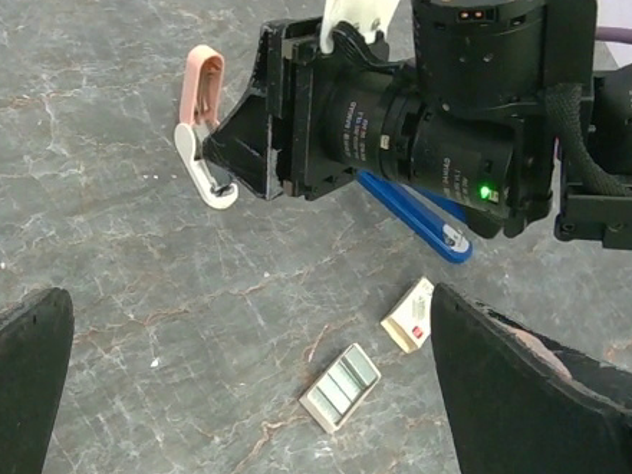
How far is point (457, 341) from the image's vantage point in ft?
0.431

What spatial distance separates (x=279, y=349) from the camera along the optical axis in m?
0.420

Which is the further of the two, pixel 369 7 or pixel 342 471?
pixel 342 471

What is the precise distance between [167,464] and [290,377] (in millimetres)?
101

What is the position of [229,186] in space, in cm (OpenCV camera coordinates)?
(-6.4, -3.7, 44.4)

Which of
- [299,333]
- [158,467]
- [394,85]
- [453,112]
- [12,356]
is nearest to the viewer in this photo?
[12,356]

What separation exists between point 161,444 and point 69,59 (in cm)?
27.4

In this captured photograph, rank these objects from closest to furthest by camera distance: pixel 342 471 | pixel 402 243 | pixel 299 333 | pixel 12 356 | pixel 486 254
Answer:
pixel 12 356, pixel 342 471, pixel 299 333, pixel 402 243, pixel 486 254

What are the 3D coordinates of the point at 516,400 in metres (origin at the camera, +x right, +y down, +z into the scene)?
(0.032, 0.026, 0.103)

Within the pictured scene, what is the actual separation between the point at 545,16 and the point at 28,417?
22.0 cm

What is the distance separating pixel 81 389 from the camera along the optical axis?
1.120 feet

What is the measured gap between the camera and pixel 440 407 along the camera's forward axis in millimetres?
469

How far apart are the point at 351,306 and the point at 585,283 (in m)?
0.282

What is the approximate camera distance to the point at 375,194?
528 mm

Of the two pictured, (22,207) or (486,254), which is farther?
(486,254)

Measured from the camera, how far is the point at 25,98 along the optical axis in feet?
1.311

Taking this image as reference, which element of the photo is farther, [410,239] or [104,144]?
[410,239]

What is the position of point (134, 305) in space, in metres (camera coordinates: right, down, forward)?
(-0.114, 0.043, 0.379)

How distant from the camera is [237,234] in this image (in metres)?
0.441

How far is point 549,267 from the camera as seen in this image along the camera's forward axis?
606mm

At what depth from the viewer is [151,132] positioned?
1.444 feet

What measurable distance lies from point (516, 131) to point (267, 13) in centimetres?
35.4

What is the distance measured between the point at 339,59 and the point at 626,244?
0.527 feet
